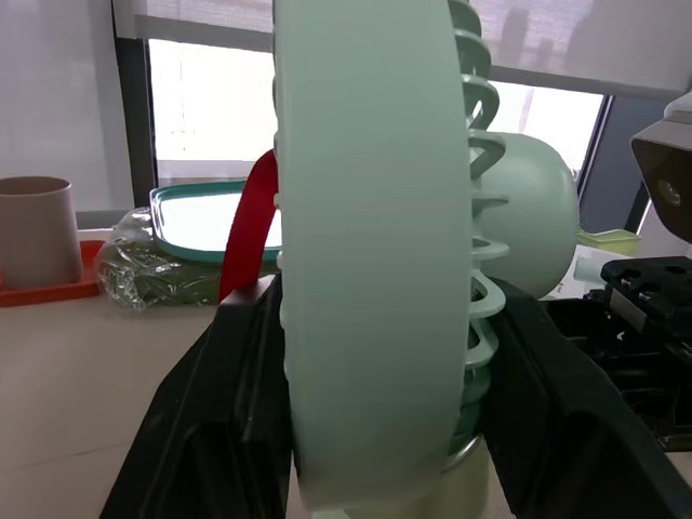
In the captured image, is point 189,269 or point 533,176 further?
point 189,269

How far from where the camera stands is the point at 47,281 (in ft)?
1.305

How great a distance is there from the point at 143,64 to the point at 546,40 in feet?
2.448

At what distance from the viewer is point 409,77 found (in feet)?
0.190

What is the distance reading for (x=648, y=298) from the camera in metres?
0.128

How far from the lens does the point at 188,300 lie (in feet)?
1.289

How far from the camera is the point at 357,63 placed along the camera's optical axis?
5.8 cm

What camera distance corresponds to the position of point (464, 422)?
7.5cm

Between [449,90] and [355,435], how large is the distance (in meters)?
0.051

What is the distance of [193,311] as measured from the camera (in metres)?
0.404

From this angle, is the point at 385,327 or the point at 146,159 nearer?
the point at 385,327

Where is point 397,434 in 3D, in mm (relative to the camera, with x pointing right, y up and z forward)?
(8, -26, 63)

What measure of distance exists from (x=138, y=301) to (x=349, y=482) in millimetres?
361

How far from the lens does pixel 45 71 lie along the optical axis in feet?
1.901

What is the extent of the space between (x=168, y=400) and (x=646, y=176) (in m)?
0.151

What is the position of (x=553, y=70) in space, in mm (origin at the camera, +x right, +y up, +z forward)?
(428, 389, 869)

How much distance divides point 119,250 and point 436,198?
385mm

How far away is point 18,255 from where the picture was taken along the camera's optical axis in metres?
0.382

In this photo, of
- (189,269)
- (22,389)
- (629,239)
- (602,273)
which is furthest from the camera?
(629,239)

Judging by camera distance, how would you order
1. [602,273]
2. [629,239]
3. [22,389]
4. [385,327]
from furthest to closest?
[629,239] > [22,389] > [602,273] > [385,327]

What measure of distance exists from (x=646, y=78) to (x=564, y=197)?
1.118m

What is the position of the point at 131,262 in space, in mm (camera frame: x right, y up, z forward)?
(-191, -3, 376)
